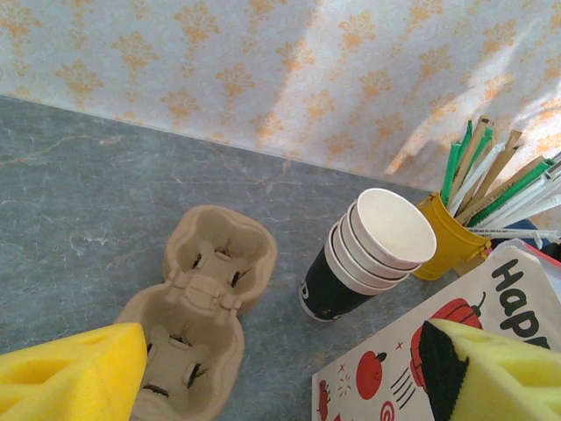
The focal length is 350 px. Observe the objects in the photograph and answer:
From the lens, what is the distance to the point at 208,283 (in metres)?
0.315

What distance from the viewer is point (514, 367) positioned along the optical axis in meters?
0.069

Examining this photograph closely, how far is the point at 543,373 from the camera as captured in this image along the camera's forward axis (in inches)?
2.68

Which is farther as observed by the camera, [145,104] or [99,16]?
[145,104]

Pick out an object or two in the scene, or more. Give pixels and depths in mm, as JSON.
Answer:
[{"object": "cardboard cup carrier", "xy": [206, 307], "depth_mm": 302}]

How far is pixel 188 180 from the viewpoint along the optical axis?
48.8 cm

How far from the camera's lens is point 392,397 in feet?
0.763

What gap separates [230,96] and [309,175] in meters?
0.186

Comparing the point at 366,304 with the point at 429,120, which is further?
the point at 429,120

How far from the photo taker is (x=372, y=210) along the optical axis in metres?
0.331

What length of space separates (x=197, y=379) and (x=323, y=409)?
0.121m

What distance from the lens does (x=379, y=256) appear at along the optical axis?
304 millimetres

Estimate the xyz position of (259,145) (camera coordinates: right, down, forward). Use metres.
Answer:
(-0.030, -0.116, 0.607)

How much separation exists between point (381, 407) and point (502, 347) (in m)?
0.202

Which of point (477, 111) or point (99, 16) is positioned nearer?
point (99, 16)

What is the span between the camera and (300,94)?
55.1 centimetres

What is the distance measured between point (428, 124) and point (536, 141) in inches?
10.22

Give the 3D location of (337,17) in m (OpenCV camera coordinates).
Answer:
(0.085, -0.266, 0.471)
